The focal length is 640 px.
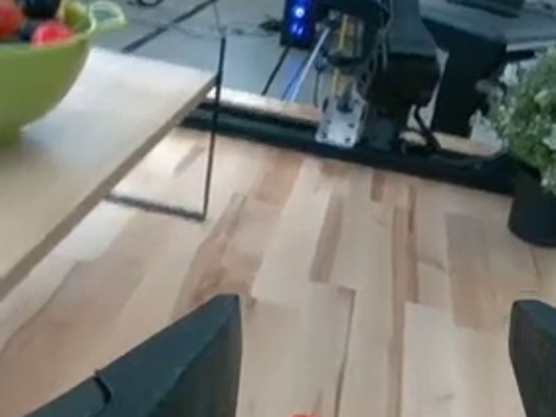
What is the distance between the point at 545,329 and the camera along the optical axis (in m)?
0.091

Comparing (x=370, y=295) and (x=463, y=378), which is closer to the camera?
(x=463, y=378)

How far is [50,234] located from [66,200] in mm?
31

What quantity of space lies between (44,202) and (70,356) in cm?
10.6

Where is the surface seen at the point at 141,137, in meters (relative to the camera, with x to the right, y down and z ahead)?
(-0.086, -0.045, 0.413)

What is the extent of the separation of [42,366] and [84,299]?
0.059 metres

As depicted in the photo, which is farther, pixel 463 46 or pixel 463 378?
pixel 463 46

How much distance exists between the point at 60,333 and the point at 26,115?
0.440 ft

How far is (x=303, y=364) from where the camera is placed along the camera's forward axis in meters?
0.403

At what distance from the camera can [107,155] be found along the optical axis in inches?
15.19

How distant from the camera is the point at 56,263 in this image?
17.92 inches

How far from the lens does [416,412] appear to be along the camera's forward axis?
1.248 ft

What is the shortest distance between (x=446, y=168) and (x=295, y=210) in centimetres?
18.0

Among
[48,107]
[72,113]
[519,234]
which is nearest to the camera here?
[48,107]

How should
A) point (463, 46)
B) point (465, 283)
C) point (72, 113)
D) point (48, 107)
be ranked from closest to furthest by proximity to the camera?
point (48, 107) → point (72, 113) → point (465, 283) → point (463, 46)

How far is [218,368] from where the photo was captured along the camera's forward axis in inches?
3.51

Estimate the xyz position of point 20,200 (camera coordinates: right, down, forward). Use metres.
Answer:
(-0.130, -0.004, 0.333)

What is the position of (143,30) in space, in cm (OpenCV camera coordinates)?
(-63.7, -84.9, 310.5)

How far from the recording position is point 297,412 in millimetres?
372

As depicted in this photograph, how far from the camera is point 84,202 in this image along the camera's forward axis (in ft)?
1.127

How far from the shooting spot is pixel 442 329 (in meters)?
0.443

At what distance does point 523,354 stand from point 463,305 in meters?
0.385
